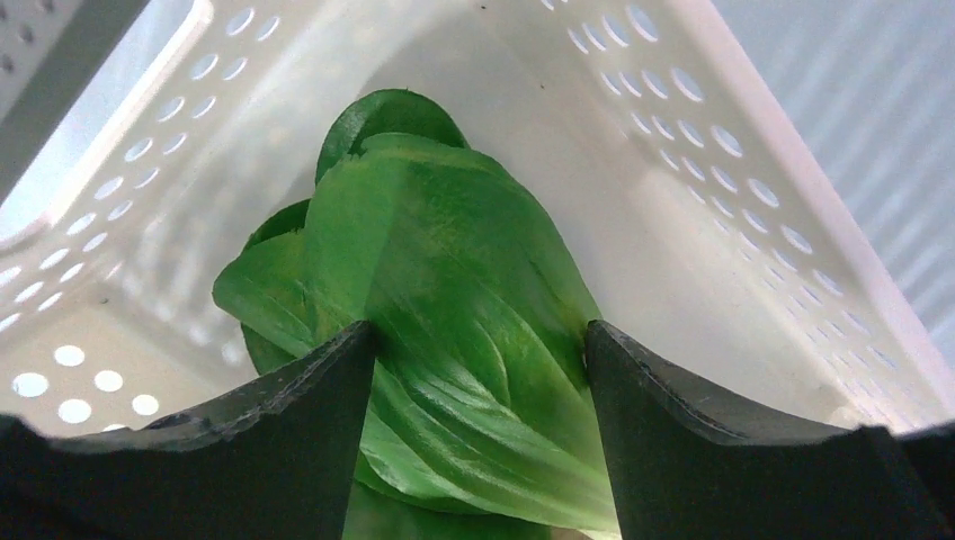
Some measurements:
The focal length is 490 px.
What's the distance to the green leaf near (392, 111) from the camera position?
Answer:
~5.7 inches.
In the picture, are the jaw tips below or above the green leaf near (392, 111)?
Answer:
Below.
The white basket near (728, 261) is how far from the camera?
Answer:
~7.3 inches.
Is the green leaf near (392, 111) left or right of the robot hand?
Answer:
Left.
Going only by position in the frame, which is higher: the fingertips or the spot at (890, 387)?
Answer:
The fingertips.
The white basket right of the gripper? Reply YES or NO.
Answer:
YES.
